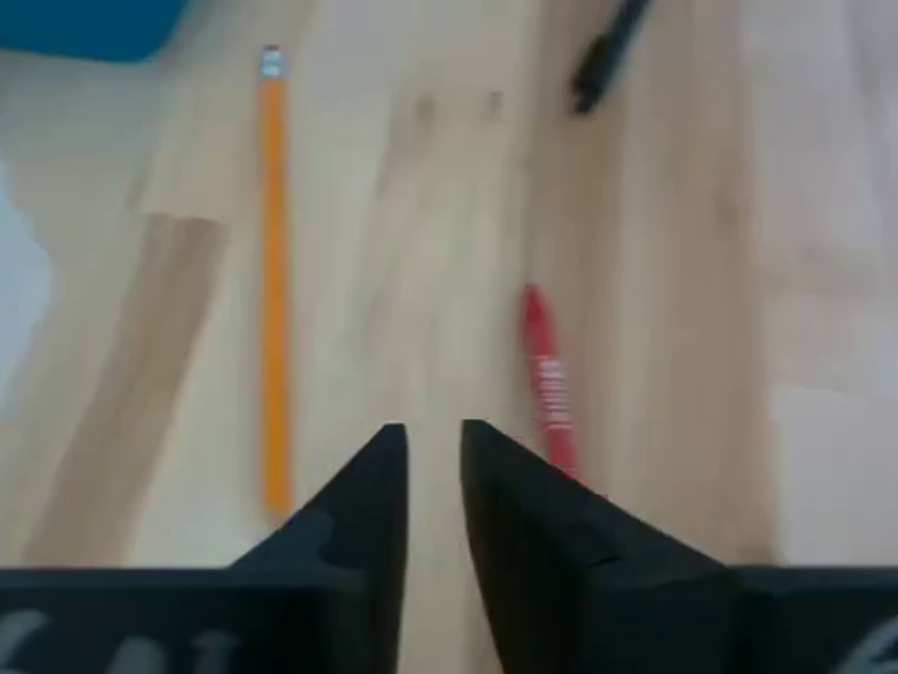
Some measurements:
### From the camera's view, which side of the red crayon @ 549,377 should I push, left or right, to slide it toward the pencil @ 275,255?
right

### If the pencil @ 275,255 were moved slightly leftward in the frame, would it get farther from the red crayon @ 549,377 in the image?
yes

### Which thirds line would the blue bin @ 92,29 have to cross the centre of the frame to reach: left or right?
right

